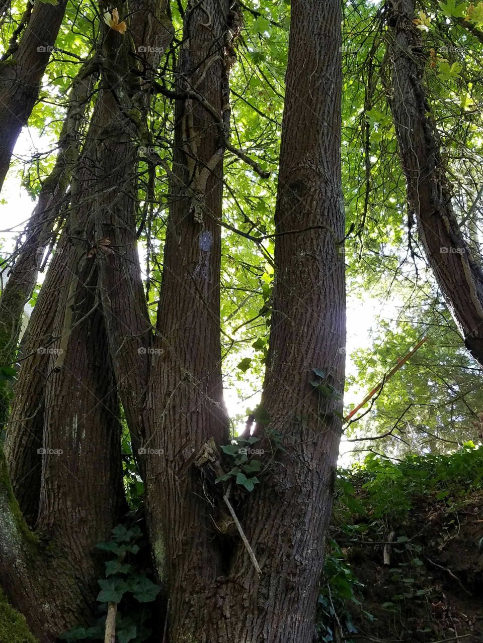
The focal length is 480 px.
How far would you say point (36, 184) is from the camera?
15.2 feet

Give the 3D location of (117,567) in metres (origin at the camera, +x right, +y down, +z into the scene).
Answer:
(-0.54, 1.08, 2.11)

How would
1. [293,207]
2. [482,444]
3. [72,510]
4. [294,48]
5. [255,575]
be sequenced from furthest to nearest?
[482,444], [294,48], [293,207], [72,510], [255,575]

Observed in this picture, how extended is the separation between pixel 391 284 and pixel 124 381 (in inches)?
71.7

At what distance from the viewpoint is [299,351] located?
2.36 metres

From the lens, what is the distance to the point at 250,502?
2086 mm

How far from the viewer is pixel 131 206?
9.38 feet

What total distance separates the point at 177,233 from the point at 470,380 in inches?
306

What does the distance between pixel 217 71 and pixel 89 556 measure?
2.90m

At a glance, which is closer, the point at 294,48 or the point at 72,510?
the point at 72,510

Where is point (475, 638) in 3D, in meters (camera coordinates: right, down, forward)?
(1.19, 1.62, 2.46)

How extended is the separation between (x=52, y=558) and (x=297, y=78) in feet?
9.87

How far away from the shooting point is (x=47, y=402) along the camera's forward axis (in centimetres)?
250

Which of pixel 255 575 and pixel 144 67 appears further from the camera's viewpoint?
pixel 144 67

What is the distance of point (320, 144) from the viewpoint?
282cm

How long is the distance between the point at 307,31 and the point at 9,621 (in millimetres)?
3607

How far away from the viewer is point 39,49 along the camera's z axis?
331 cm

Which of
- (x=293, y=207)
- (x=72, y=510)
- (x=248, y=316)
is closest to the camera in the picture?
(x=72, y=510)

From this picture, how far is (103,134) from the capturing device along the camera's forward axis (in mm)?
2695

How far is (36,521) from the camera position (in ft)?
7.60

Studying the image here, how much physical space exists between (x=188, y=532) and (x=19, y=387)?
1.44 metres

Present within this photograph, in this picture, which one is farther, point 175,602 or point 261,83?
point 261,83

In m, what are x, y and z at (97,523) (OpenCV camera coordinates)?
(-0.68, 0.96, 2.29)
